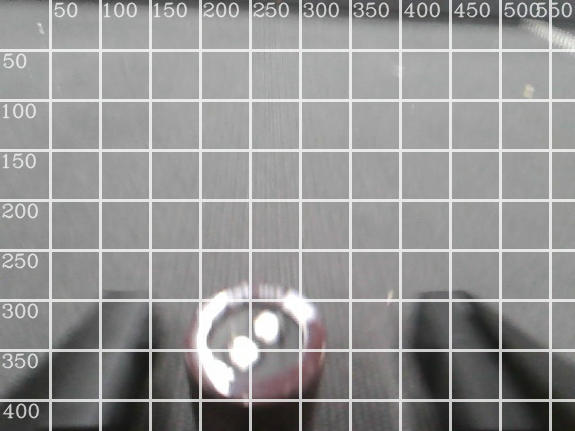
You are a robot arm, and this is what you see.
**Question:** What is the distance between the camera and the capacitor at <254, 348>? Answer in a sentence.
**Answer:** It's 3 inches away.

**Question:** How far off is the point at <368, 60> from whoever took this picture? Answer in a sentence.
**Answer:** Its depth is about 15 inches.

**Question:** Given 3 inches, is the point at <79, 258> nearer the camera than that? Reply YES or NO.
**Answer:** NO

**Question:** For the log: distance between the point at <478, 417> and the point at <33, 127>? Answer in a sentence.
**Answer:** I'd say 10 inches.

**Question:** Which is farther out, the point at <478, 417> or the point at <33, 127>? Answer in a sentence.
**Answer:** It's the point at <33, 127>.

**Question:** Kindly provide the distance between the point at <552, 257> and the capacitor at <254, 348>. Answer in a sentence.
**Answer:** That's roughly 6 inches.

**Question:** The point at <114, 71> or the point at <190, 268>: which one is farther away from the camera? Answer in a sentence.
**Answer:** The point at <114, 71> is further away.

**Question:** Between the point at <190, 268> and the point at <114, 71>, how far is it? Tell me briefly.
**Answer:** Around 8 inches, point to point.

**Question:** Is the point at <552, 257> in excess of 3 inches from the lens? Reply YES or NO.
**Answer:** YES

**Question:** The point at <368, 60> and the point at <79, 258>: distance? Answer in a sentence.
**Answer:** It comes to 12 inches.

